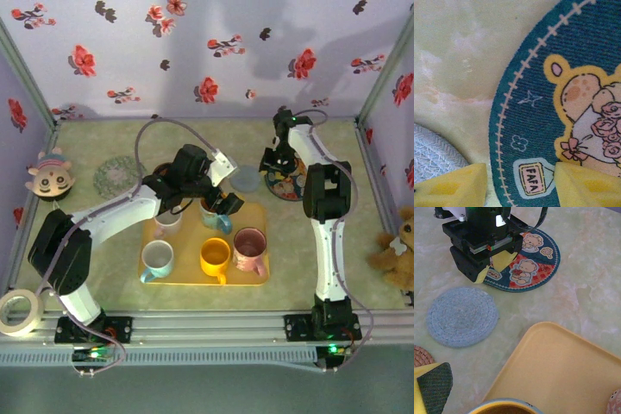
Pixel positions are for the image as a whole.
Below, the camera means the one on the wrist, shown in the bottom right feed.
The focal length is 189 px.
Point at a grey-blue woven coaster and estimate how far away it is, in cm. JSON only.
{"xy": [462, 316], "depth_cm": 29.2}
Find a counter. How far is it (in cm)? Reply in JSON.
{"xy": [616, 293], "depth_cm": 34.5}
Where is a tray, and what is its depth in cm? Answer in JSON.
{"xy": [564, 365], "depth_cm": 26.8}
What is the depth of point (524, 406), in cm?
13.9
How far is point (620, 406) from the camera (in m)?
0.203
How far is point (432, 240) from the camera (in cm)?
37.7
